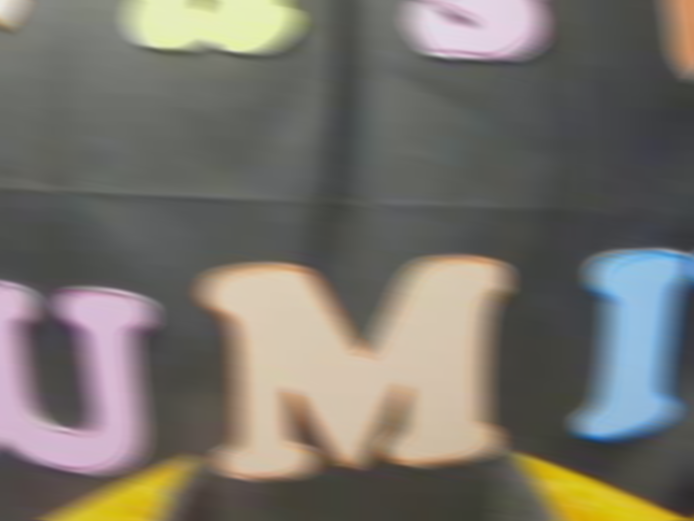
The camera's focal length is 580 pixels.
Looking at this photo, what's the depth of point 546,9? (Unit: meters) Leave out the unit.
0.713
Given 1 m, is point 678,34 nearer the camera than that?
Yes
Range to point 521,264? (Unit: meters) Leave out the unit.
0.689
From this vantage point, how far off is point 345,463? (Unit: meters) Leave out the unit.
0.671
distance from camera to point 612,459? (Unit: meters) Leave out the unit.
0.707
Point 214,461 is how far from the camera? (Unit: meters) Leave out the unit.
0.660
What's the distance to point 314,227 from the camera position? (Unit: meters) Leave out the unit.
0.669
